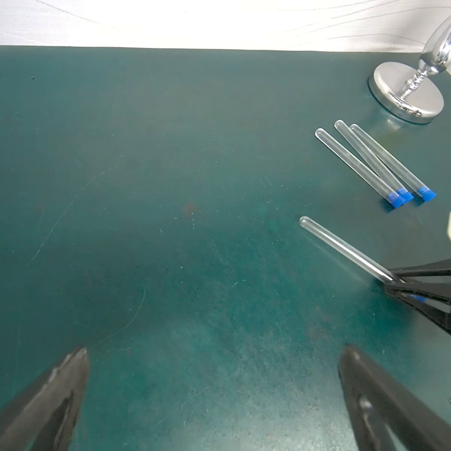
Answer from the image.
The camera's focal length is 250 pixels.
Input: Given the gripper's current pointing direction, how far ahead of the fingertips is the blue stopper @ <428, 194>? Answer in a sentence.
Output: The approach-axis offset between the TCP and the blue stopper @ <428, 194> is 29.5cm.
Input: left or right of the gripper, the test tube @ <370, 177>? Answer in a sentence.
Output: Relative to the end effector, the test tube @ <370, 177> falls on the right.
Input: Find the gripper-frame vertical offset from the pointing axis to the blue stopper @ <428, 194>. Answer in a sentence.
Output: The gripper's vertical error to the blue stopper @ <428, 194>, expressed in its own frame, is 5.7cm down.
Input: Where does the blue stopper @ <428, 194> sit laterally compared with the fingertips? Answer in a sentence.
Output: Laterally, the blue stopper @ <428, 194> lies away from the gripper tips by 32.9cm right.
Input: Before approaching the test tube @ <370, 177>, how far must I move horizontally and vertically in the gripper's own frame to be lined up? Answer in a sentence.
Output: The alignment correction needed for the test tube @ <370, 177> in the gripper's own frame is 24.6cm right and 3.7cm down.
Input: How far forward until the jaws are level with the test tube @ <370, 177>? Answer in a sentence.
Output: Measured along the approach axis, the fingertips are short of the test tube @ <370, 177> by 31.3cm.
